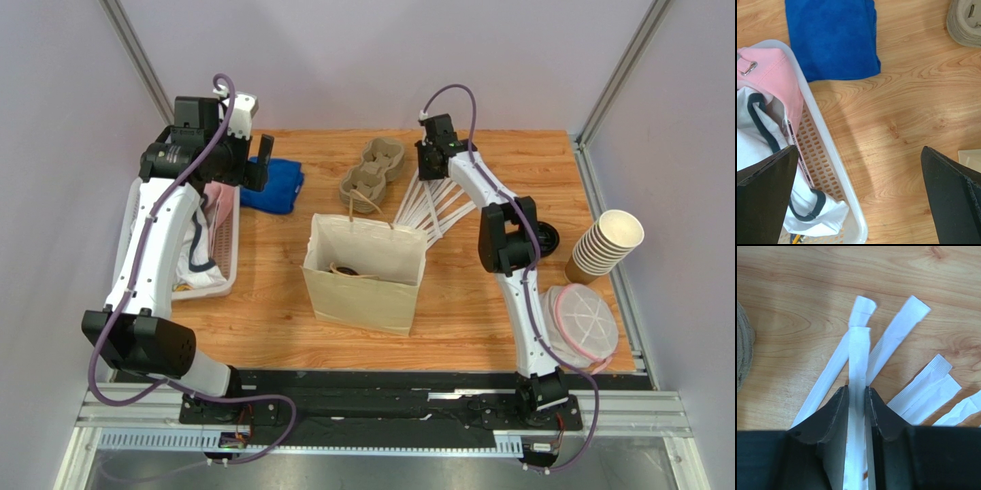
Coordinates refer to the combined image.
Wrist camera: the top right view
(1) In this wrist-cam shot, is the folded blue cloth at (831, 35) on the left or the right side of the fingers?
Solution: left
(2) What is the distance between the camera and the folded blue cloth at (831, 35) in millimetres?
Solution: 391
